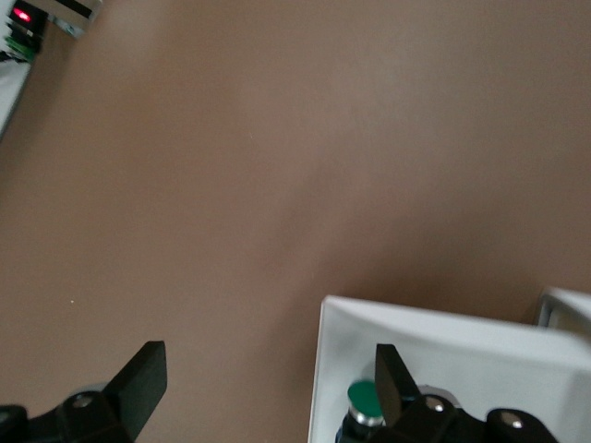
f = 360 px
In camera coordinates, the point at x=247, y=390 has a depth of 42.7 cm.
Comparing the point at x=74, y=105 and the point at x=469, y=53, the smaller distance from the camera belongs to the point at x=469, y=53.
The z-distance from the camera to the point at x=368, y=77 is 35.3 cm.
As the crow flies, the point at x=247, y=390 to the point at x=368, y=77 is 37.8 cm.
